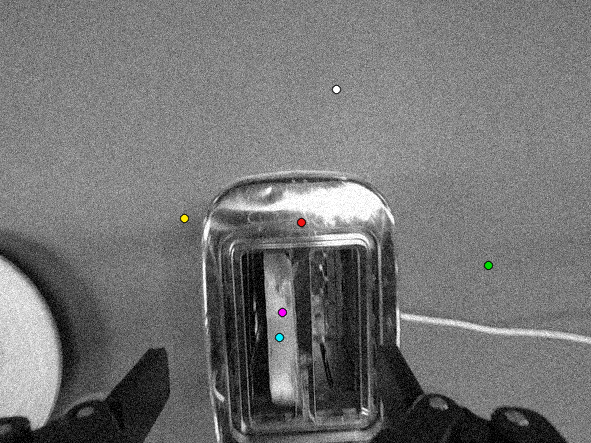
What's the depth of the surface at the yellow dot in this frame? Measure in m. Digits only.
0.443

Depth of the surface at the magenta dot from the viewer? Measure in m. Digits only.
0.272

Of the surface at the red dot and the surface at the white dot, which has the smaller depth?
surface at the red dot

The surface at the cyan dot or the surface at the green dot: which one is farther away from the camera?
surface at the green dot

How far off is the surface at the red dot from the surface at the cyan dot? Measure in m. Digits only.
0.090

